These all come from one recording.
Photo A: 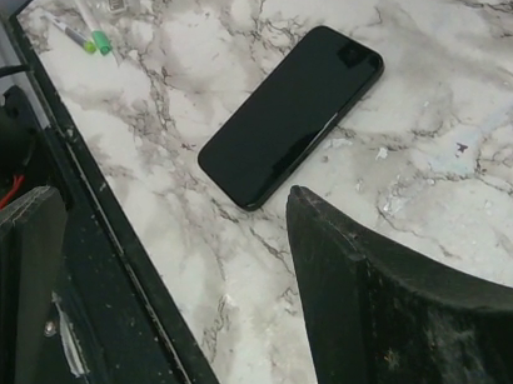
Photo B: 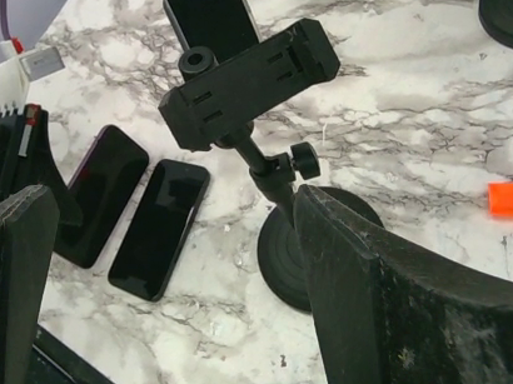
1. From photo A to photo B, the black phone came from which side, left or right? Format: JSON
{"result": "right"}
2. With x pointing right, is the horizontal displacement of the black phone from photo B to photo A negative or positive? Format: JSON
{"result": "positive"}
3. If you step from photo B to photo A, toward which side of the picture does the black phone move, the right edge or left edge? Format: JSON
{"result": "right edge"}
